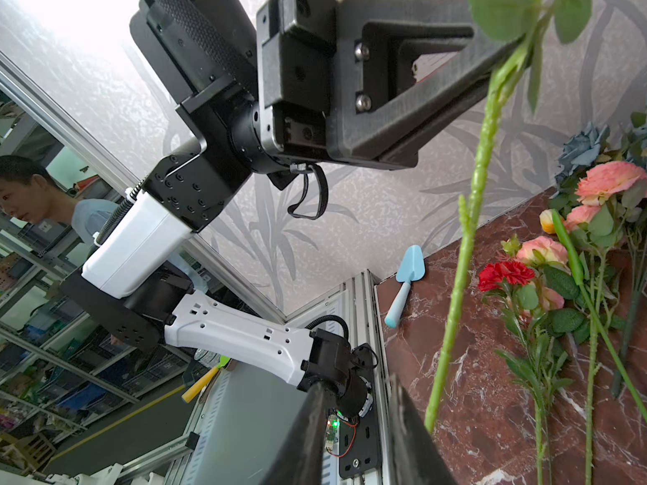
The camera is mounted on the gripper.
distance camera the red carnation 38.7cm.
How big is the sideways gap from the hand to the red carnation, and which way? 21.5cm to the right.
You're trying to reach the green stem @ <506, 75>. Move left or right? Right.
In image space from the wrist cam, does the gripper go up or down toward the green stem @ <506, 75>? Up.
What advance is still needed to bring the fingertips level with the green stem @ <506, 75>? 5.2cm.
